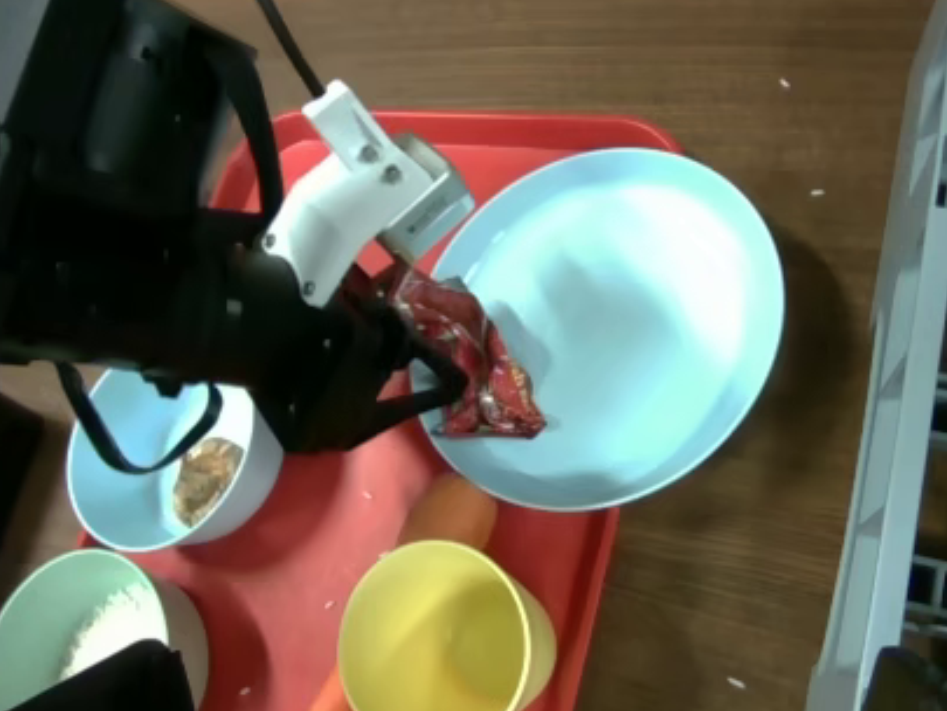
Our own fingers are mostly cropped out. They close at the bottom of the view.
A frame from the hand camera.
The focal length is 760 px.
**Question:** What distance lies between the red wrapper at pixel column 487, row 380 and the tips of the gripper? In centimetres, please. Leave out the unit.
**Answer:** 27.3

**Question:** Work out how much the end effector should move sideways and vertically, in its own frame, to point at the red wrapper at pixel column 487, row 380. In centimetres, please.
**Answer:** 1.7 to the left, then 7.0 down

